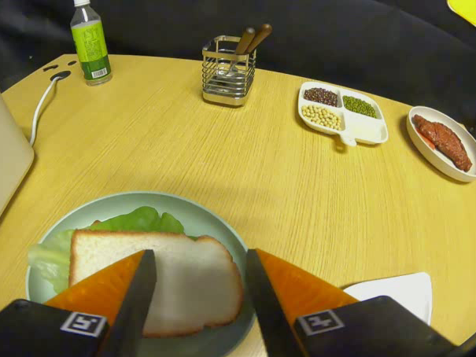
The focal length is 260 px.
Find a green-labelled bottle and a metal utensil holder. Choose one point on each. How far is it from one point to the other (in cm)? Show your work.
Green-labelled bottle: at (88, 28), depth ≈ 39.5 cm
Metal utensil holder: at (224, 86), depth ≈ 41.1 cm
Offset in the image plane ≈ 28.9 cm
Depth offset = 41.1 - 39.5 = 1.6 cm
Distance = sqrt(offset in the image plane^2 + depth offset^2) = sqrt(28.9^2 + 1.6^2) = 28.9 cm
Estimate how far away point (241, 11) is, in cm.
48.3
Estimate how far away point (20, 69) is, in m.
0.736
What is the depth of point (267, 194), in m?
0.278
